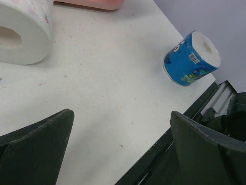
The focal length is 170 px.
[request] Identify the one closer to the camera: pixel column 35, row 164 or the spare blue roll at pixel column 191, row 58.
[reply] Pixel column 35, row 164.
[request] Estimate the distance between the camera and pixel column 5, row 67.
[reply] 25.3 cm.
[request] Please tell me the depth of pixel column 193, row 163 as seen from the camera.
[reply] 9.6 cm.
[request] dist the spare blue roll at pixel column 191, row 58 to pixel column 83, row 33?
[reply] 25.0 cm.
[request] How far off is pixel column 154, row 175 from whoever took this picture?
[reply] 29.0 cm.
[request] What's nearer the camera in this picture, pixel column 166, row 84 or pixel column 83, row 33?
[reply] Pixel column 83, row 33.
[request] distance camera pixel column 132, row 120
[reply] 32.2 cm.
